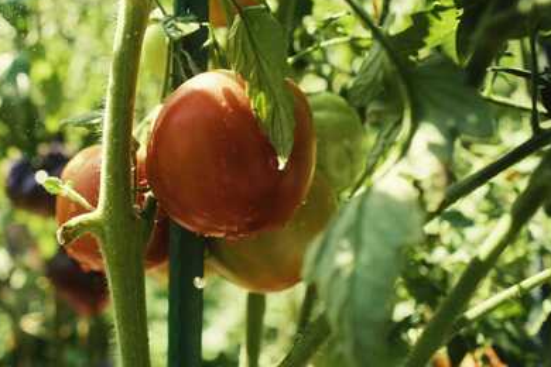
From this vantage point, how far off is the red ripe tomato at (225, 160)?
Answer: Approximately 66.6 centimeters
depth of the green leaf at (264, 74)
Answer: Approximately 63.3 centimeters
Distance of the thin twig at (534, 83) from the lens?
Answer: Approximately 59.2 centimeters
Calculate the distance from the red ripe tomato at (225, 160) to point (304, 158).
Answer: Approximately 3.8 centimeters
The green leaf at (264, 74) is how far from the vine branch at (505, 297)?
Answer: Approximately 15.9 centimeters
i need the depth for the green unripe tomato at (338, 140)
Answer: Approximately 77.2 centimeters
How far off is the vine branch at (505, 297) from whoever took this picture?
Answer: Approximately 66.9 centimeters
